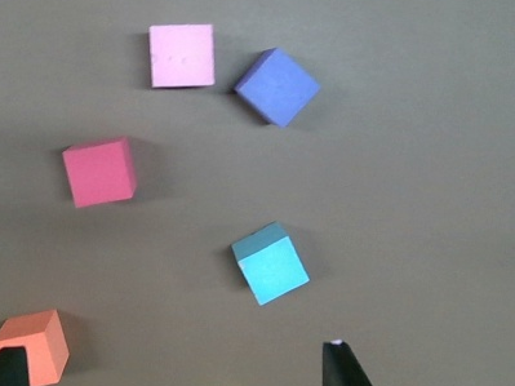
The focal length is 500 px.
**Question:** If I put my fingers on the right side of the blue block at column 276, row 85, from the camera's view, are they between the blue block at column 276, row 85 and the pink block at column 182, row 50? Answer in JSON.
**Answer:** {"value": "no"}

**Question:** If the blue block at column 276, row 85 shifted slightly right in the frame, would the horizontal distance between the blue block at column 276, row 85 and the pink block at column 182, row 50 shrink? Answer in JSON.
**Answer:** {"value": "no"}

